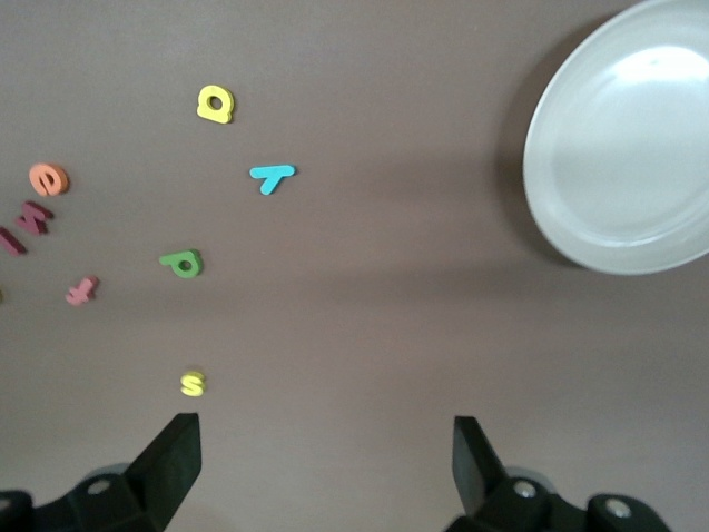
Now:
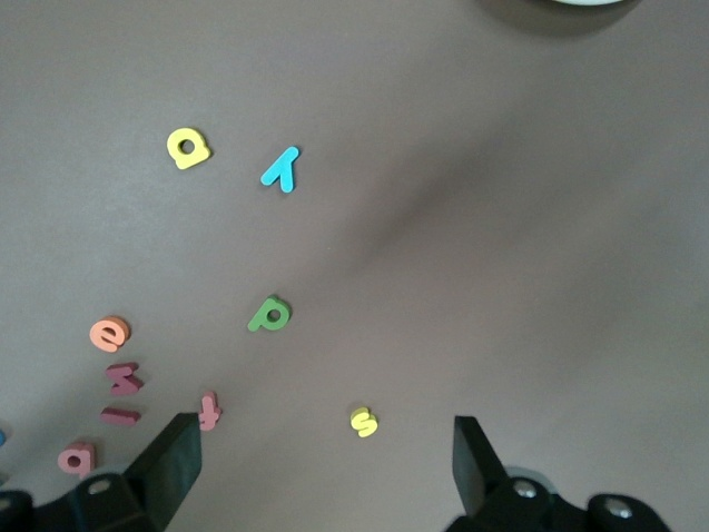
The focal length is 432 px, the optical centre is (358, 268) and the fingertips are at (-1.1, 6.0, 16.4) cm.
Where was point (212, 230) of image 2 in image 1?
[187, 173]
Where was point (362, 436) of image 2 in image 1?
[183, 392]
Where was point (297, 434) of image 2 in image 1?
[136, 355]
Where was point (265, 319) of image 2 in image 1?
[177, 263]
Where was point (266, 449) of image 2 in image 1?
[106, 348]
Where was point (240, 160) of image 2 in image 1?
[247, 144]
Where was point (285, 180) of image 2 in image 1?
[268, 184]
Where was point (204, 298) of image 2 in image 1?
[143, 212]
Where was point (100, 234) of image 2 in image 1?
[99, 106]
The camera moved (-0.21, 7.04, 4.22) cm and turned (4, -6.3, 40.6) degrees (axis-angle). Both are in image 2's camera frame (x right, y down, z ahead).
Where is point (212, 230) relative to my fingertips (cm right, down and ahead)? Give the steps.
Same point in image 1: (187, 173)
Lens distortion: small
Corrected for the turn = (187, 173) rotated by (-4, 6.3, -40.6) degrees = (227, 317)
Disparity in y = 317 − 230 = 87 px
Pixels from centre = 317 − 268 = 49 px
Depth = (focal length × move down − pixels from centre × move ahead) ÷ disparity = (432 × 7.04 − 49 × 4.22) ÷ 87 = (3041.28 − 206.78) ÷ 87 = 2834.5 ÷ 87 = 32.6 cm
Right of the camera = (x − centre x) × depth ÷ focal length = (212 − 358) × 32.6 ÷ 432 = -11.0 cm
Down from the camera = (y − centre y) × depth ÷ focal length = (230 − 268) × 32.6 ÷ 432 = -2.9 cm
Offset = (right, down, depth) − fingertips = (-11.0, -2.9, 32.6) − (-1.1, 6.0, 16.4) = (-9.9, -8.9, 16.2) cm
Between the fingers? no
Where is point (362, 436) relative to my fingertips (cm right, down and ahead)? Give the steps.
Same point in image 1: (183, 392)
Lens distortion: small
Corrected for the turn = (183, 392) rotated by (-4, 6.3, -40.6) degrees = (360, 489)
Disparity in y = 489 − 436 = 53 px
Pixels from centre = 489 − 268 = 221 px
Depth = (focal length × move down − pixels from centre × move ahead) ÷ disparity = (432 × 7.04 − 221 × 4.22) ÷ 53 = (3041.28 − 932.62) ÷ 53 = 2108.66 ÷ 53 = 39.8 cm
Right of the camera = (x − centre x) × depth ÷ focal length = (362 − 358) × 39.8 ÷ 432 = 0.4 cm
Down from the camera = (y − centre y) × depth ÷ focal length = (436 − 268) × 39.8 ÷ 432 = 15.5 cm
Offset = (right, down, depth) − fingertips = (0.4, 15.5, 39.8) − (-1.1, 6.0, 16.4) = (1.5, 9.5, 23.4) cm
Between the fingers? no
